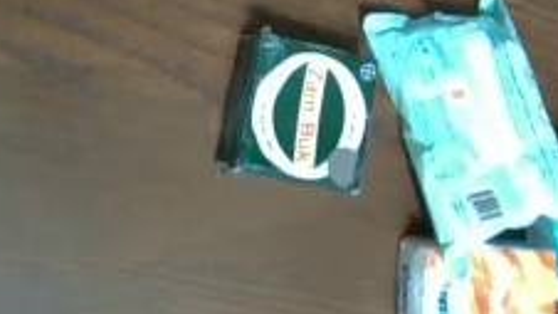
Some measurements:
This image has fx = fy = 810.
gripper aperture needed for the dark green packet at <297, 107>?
It's about 6.4 centimetres across.
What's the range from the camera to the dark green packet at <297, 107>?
Estimated at 35.7 centimetres.
